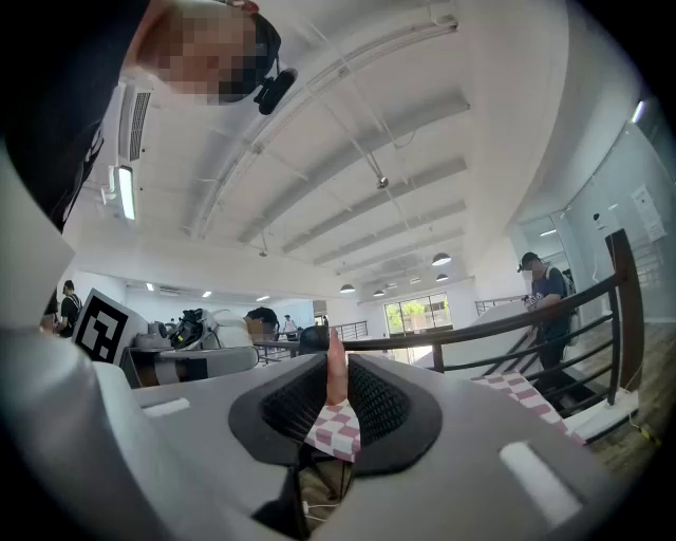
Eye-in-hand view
If you measured from the camera, how much farther would pixel 449,200 be than pixel 340,388 (metres)? Roughly is fine. Answer in a sentence. -> From the viewpoint, pixel 449,200 is farther than pixel 340,388 by approximately 3.3 m.
distance from pixel 340,388 to pixel 203,232 (metres)? Roughly is fine. Answer in a sentence. -> The distance of pixel 340,388 from pixel 203,232 is about 4.2 m.
Estimate the distance from the camera to pixel 310,171. [metres] Roughly is fine. Answer in a sentence. -> Pixel 310,171 lies at roughly 2.4 m from the camera.
